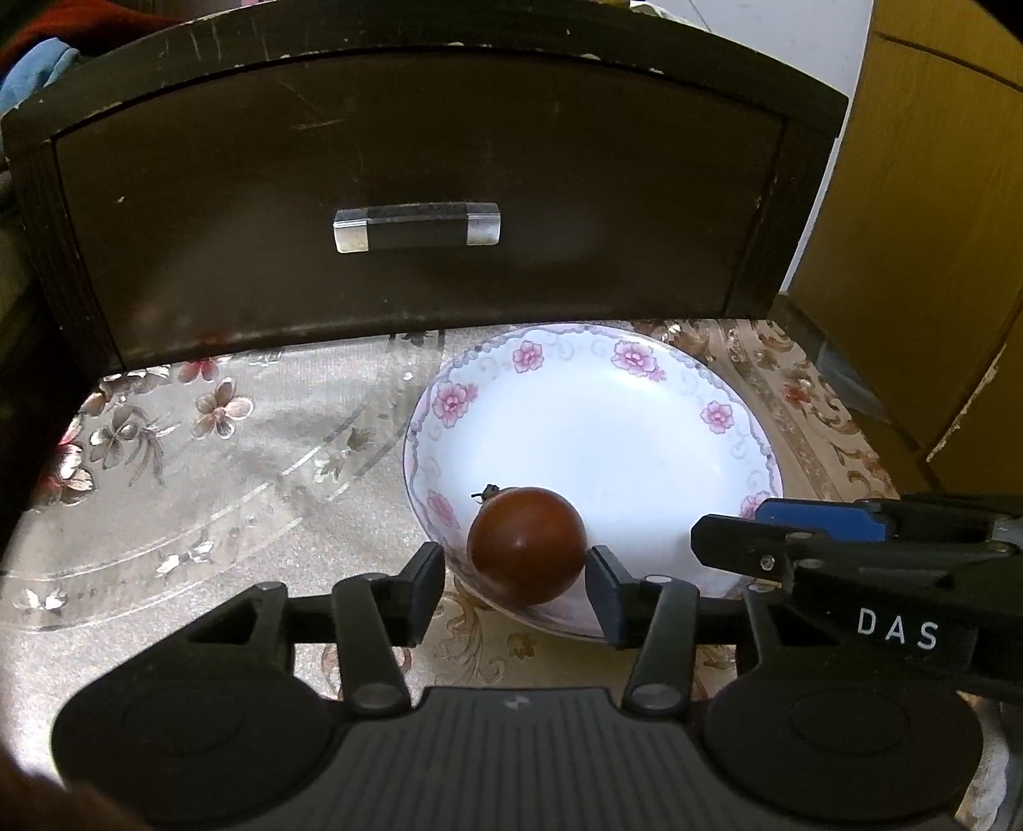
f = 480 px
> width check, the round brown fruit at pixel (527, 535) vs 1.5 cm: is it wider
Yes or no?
yes
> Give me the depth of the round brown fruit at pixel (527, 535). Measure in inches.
5.3 in
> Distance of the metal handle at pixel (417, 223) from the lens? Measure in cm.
22.6 cm
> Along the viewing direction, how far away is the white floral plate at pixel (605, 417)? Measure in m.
0.260 m
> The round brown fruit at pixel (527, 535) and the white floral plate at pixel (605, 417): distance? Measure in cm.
14.0 cm
